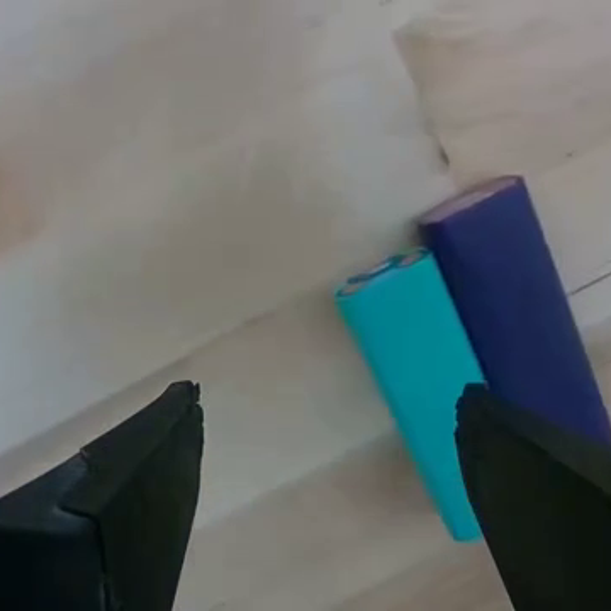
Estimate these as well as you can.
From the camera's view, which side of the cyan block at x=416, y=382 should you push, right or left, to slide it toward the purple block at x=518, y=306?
left
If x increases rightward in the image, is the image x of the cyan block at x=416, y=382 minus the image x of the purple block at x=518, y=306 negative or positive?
negative
